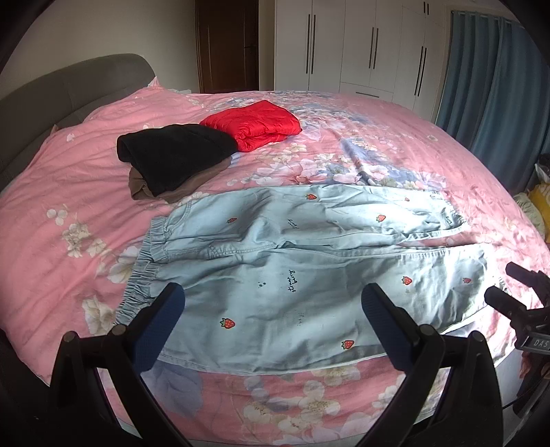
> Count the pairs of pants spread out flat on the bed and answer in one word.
One
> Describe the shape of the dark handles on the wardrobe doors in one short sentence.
The handles are long, thin, straight vertical bars.
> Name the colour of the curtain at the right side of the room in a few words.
Dusty blue
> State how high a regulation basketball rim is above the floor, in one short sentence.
A regulation basketball rim is 10 feet (about 3.05 metres) above the floor.
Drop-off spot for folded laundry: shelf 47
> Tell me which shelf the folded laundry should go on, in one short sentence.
The folded laundry should go on shelf 47.
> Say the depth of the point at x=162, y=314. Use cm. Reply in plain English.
Measured from the camera, the point at x=162, y=314 is 8.0 centimetres away.
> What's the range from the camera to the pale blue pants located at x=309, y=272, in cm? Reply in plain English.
From the viewpoint of this photo, the pale blue pants located at x=309, y=272 is 29.0 centimetres away.
